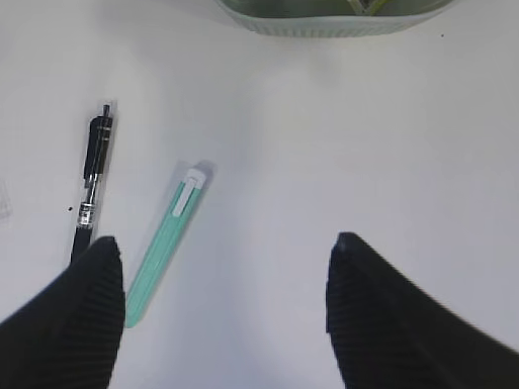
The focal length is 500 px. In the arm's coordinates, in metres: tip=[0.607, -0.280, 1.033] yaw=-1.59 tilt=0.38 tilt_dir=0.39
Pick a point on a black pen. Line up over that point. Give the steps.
Black pen: at (101, 123)
Where the gripper would land: (267, 154)
Offset right in the picture: about -0.121 m
Offset up in the picture: about 0.023 m
Picture right, in the arm's axes = (cos(yaw), sin(yaw)) = (cos(-1.59), sin(-1.59)) = (-0.019, -1.000)
Picture up, in the arm's axes = (-sin(yaw), cos(yaw)) = (1.000, -0.019)
Move = offset right * picture right + offset up * picture up = -0.121 * (-0.019, -1.000) + 0.023 * (1.000, -0.019) = (0.025, 0.121) m
Target = tip + move = (0.607, -0.280) + (0.025, 0.121) = (0.632, -0.159) m
Distance to move = sqrt(0.025^2 + 0.121^2) = 0.124 m
Already lined up (within 0.02 m)? 0.124 >= 0.02, so no
